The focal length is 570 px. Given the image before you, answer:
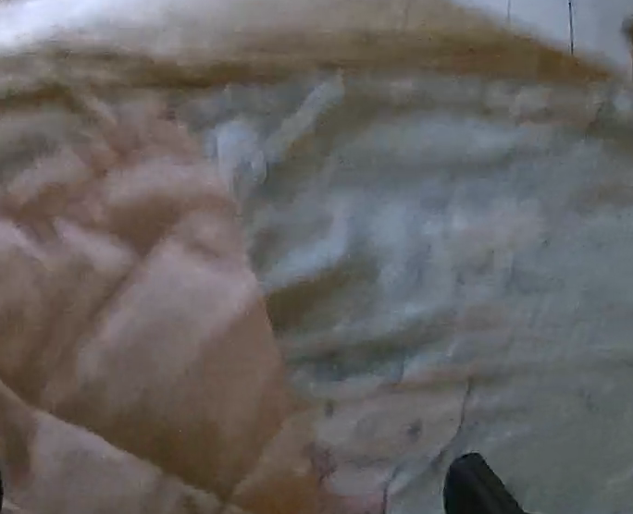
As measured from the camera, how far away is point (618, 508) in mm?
186

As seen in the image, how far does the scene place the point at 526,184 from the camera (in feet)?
1.265

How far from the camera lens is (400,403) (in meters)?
0.238

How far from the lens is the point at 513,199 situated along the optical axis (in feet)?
1.214

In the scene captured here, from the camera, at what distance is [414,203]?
368 mm

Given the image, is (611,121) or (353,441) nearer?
(353,441)

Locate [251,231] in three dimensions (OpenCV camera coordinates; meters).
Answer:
(-0.039, -0.015, 0.341)

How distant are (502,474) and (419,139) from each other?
11.63 inches

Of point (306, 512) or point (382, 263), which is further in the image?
point (382, 263)

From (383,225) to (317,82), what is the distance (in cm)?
22.8

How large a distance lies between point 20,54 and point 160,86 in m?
0.376

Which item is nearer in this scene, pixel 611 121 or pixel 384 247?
pixel 384 247

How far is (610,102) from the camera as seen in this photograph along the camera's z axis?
0.485m

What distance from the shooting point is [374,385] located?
24.8 cm

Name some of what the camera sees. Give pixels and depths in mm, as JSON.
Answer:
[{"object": "bed sheet", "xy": [552, 298], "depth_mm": 290}]

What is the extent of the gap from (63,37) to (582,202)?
811mm

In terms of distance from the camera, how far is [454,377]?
24.9 centimetres

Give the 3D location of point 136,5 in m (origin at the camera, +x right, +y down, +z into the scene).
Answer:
(-0.327, -0.493, 0.981)
